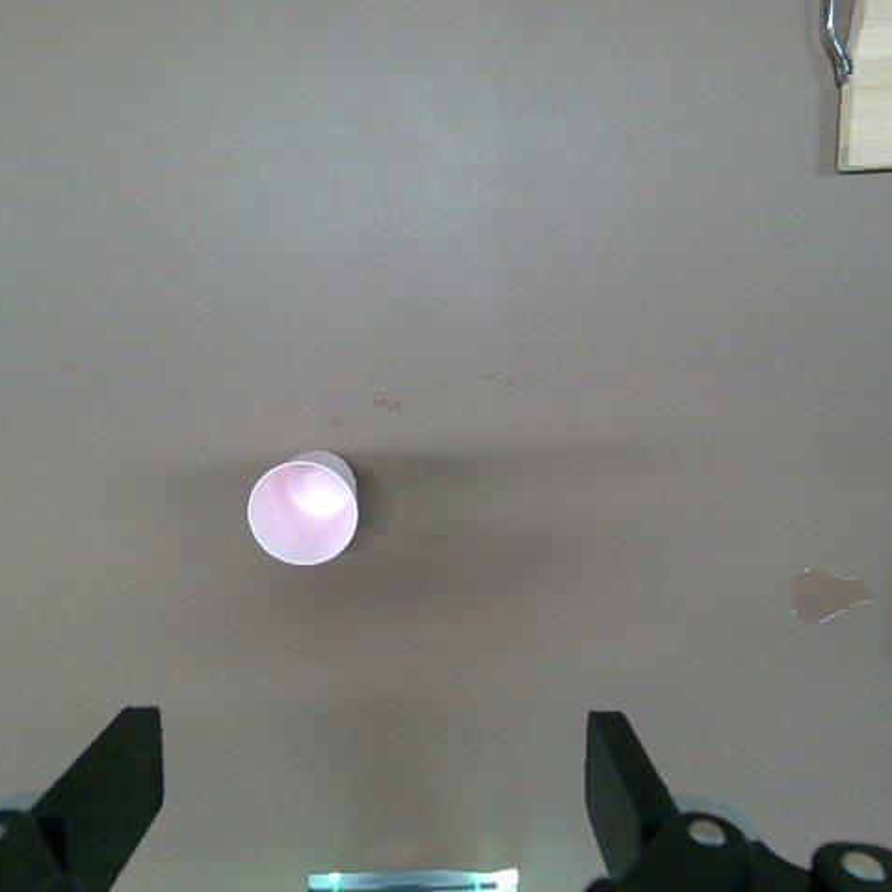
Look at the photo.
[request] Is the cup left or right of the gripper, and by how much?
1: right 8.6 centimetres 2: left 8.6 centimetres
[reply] 2
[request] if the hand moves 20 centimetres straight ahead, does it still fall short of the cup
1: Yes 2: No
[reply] 1
